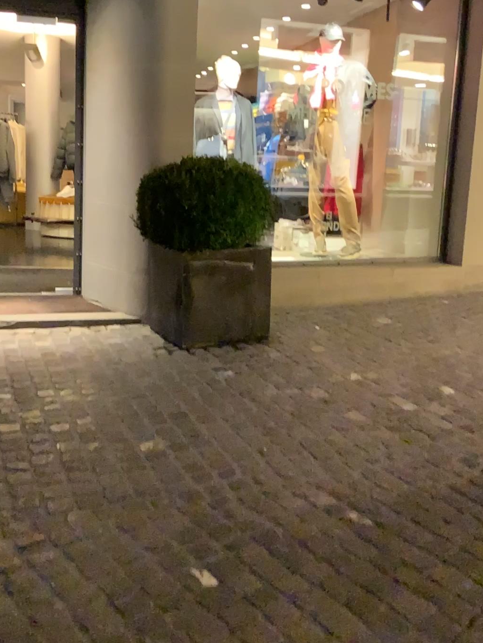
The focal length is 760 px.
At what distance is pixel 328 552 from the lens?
2410mm

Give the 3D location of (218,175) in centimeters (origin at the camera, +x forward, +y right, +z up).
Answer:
(434, -13, 85)

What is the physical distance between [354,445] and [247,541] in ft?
2.96

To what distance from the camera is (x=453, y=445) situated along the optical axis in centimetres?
325

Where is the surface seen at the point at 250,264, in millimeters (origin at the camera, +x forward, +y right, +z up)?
(4573, 56, 348)

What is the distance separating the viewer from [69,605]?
6.87 feet

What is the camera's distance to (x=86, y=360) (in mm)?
4290

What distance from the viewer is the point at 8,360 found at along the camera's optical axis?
4202 millimetres

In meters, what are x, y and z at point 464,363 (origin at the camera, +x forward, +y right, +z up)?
(4.38, 1.27, -0.24)

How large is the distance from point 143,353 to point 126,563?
2257mm

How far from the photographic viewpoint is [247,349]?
4547 mm

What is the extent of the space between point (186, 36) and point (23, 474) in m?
3.11

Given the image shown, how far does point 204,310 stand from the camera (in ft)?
14.7

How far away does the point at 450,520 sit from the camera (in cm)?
264

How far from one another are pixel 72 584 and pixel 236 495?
2.44ft

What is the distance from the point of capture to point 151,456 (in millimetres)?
3056
